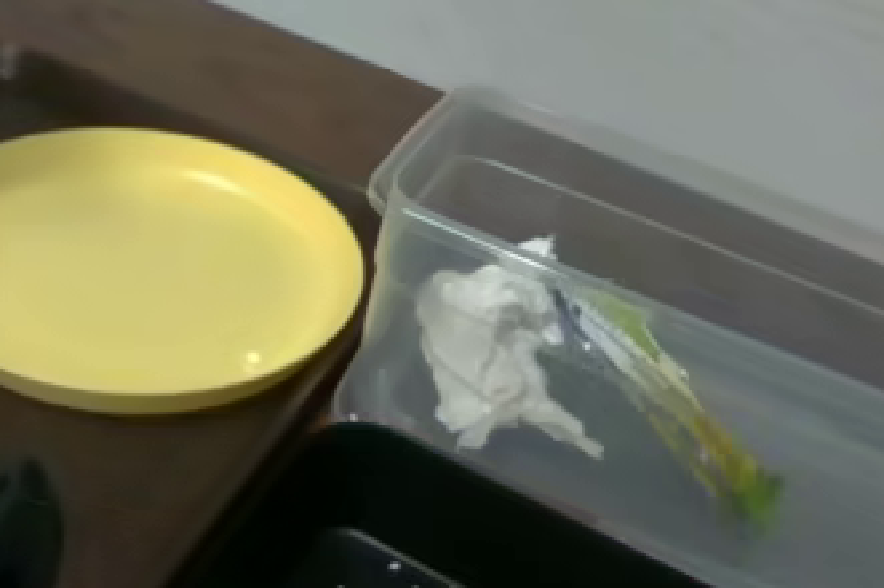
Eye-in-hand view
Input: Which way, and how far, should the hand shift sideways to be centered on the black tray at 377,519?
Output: Left: 0.031 m.
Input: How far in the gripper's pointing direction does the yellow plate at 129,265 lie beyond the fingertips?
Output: 0.255 m.
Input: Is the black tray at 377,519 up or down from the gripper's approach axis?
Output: Down.
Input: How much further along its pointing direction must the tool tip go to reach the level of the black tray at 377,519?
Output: 0.147 m.
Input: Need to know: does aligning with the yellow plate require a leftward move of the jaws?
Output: Yes.
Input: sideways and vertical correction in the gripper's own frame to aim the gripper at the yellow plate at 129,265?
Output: Left: 0.147 m, down: 0.107 m.
